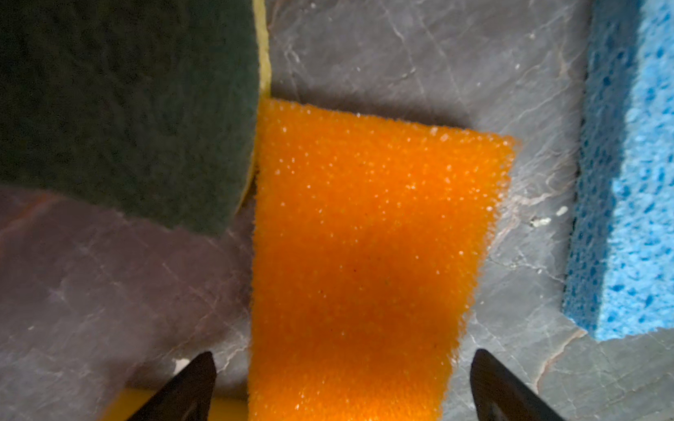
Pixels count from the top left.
**What's the z-distance of point (500, 154) from the camera in millimeters?**
73

**Which would the camera see as farther away: point (229, 72) or point (412, 314)?**
point (412, 314)

**Is the orange sponge at (360, 264) less than 150 millimeters away from where the picture was taken? Reply YES or NO.**
YES

